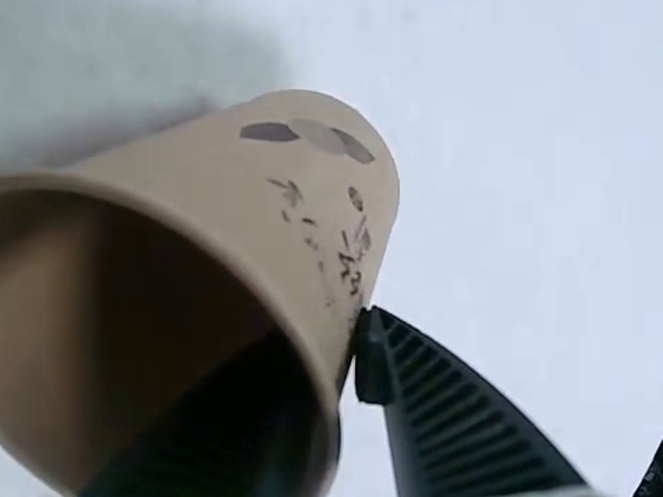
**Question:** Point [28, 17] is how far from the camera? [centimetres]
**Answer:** 14.3 centimetres or so.

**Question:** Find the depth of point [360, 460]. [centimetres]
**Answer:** Roughly 23.6 centimetres.

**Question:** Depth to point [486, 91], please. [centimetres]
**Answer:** Roughly 22.0 centimetres.

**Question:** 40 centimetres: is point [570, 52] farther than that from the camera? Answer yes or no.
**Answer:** No.

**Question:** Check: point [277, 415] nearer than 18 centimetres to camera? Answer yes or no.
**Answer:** Yes.

